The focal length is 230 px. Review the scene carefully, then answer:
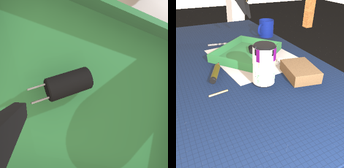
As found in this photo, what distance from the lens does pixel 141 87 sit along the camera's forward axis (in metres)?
0.263

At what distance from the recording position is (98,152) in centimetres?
24.3

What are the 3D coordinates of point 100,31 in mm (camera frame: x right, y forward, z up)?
(18, 248, 58)

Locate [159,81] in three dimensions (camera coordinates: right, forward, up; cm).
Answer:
(9.2, 27.1, 0.3)

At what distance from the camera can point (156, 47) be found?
0.272 metres

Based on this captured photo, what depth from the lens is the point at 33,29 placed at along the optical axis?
226 mm

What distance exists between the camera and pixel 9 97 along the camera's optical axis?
0.217m

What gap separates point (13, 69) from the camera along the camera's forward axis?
0.219 meters

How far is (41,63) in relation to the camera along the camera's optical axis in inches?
8.94

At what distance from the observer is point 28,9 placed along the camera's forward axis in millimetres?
224

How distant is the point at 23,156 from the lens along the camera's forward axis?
0.220m

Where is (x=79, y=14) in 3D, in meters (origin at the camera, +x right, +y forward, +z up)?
(-0.005, 0.241, 0.075)
